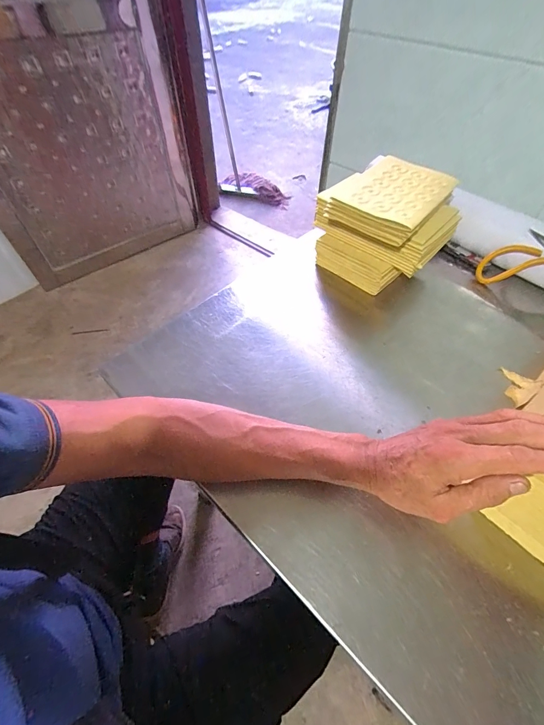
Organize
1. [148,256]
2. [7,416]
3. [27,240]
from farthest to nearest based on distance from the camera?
[148,256] > [27,240] > [7,416]

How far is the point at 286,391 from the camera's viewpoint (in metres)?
0.417

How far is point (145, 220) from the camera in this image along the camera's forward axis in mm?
1577

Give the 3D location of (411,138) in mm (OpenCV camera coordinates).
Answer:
(395, -635, 911)

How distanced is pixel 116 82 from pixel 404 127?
41.52 inches

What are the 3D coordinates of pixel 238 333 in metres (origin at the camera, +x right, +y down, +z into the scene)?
(-0.048, -0.042, 0.469)

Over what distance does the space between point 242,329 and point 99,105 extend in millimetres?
1270

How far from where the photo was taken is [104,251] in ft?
4.968

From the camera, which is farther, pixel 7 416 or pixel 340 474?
pixel 340 474

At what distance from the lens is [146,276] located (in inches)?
61.77

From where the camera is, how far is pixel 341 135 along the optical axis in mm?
1011

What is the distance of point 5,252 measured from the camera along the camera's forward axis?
132.0 centimetres

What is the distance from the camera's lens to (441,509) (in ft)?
0.861

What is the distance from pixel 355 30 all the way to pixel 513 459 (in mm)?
1069

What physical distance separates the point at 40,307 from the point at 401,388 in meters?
1.637

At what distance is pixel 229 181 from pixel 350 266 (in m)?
2.014

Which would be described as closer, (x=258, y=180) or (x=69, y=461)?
(x=69, y=461)

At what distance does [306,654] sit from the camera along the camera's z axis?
1.380ft

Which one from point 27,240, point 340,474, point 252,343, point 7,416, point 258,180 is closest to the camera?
point 7,416

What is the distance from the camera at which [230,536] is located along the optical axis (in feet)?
2.904

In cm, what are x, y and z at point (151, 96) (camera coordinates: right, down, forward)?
(-46.5, -102.6, 124.3)

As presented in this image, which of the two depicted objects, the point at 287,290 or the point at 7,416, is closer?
the point at 7,416

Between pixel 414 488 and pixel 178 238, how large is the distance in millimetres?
1697
